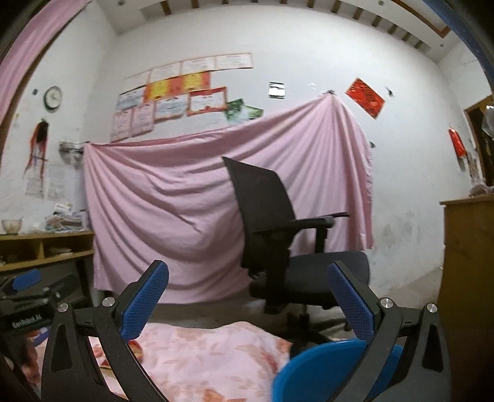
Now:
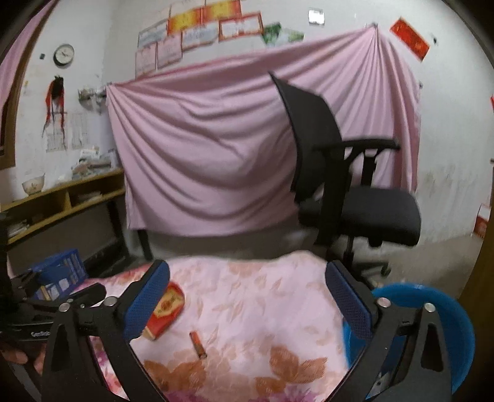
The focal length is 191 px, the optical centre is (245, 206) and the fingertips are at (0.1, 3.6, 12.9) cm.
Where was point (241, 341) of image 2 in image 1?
[184, 384]
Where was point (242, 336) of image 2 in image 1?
[185, 381]
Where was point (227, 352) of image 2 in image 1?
[173, 391]
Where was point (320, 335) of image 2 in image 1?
[243, 382]
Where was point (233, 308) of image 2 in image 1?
[179, 362]
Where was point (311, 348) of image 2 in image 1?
[235, 391]
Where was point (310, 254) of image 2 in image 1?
[247, 324]
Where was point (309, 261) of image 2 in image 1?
[245, 329]
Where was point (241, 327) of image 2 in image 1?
[184, 376]
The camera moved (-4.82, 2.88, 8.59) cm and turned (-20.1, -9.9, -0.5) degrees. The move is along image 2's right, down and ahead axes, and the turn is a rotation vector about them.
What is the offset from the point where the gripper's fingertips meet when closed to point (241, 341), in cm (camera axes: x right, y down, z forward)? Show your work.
Same point in image 1: (184, 384)
Lens distortion: too large to triangulate
Depth by eye ≈ 17.3 cm
Right of the camera ≈ -0.3 cm
Down from the camera ≈ 15.1 cm
From the fingertips = (right, down, depth) - fingertips = (-0.3, 15.1, 17.3) - (0.1, 3.6, 12.9) = (-0.4, 11.5, 4.4) cm
Between the fingers? no
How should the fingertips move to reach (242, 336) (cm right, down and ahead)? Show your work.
Same point in image 1: (185, 381)
Lens distortion: too large to triangulate
Depth by eye ≈ 18.0 cm
Right of the camera ≈ -0.3 cm
Down from the camera ≈ 14.8 cm
From the fingertips = (right, down, depth) - fingertips = (-0.3, 14.8, 18.0) - (0.1, 3.6, 12.9) = (-0.4, 11.2, 5.1) cm
Between the fingers? no
